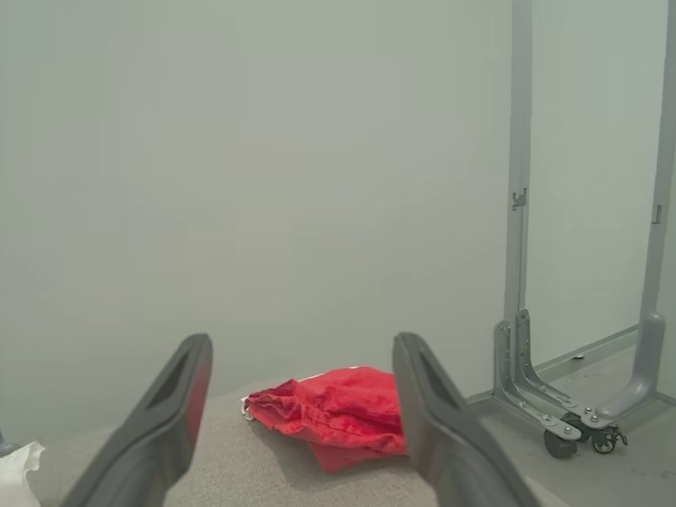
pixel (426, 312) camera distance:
0.921 meters
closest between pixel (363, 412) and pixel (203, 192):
Pixel (363, 412)
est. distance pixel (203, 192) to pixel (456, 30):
0.527 meters
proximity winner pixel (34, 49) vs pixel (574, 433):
Pixel (34, 49)
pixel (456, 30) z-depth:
0.851 meters
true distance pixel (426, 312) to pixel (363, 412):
0.599 meters
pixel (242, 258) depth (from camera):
0.749 meters
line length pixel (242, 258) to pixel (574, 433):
0.727 meters
